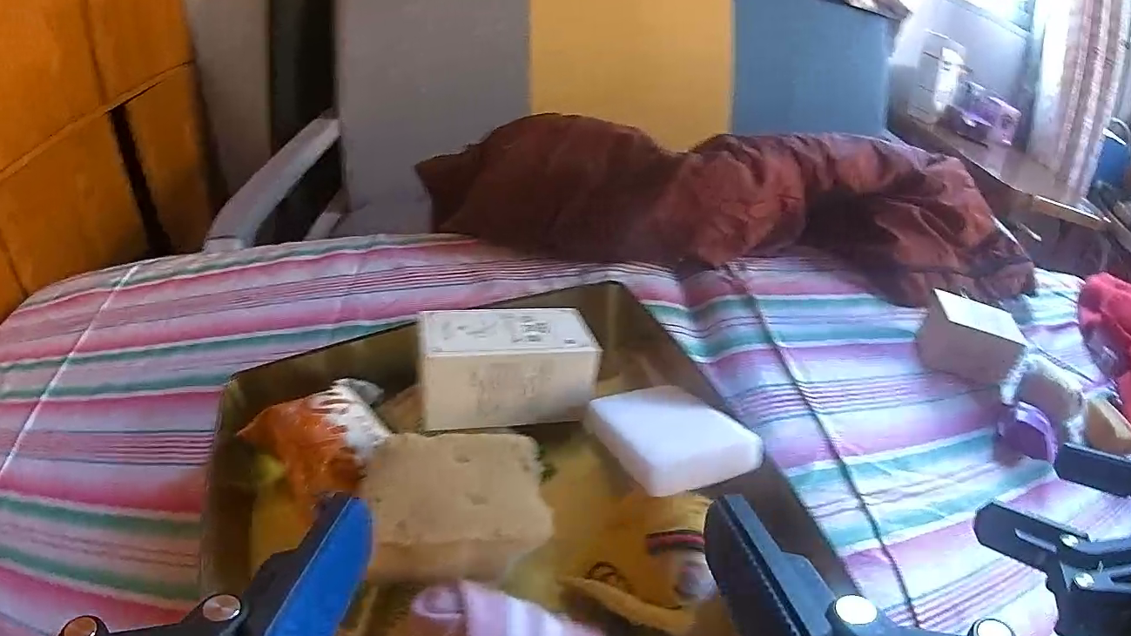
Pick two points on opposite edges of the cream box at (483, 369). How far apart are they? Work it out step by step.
Real size ≈ 10.1 cm
Edges: (417, 372), (600, 364)
Apparent size = sqrt((600 - 417)^2 + (372 - 364)^2) = 183 px
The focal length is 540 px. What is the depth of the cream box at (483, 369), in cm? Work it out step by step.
Depth = focal length * real size / apparent size = 540 * 10.1 / 183 = 29.8 cm
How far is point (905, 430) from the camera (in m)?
0.32
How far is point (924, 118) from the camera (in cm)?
98.2
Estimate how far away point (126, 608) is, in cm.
22.7
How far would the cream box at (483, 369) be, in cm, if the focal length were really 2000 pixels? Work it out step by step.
Depth = focal length * real size / apparent size = 2000 * 10.1 / 183 = 110.4 cm
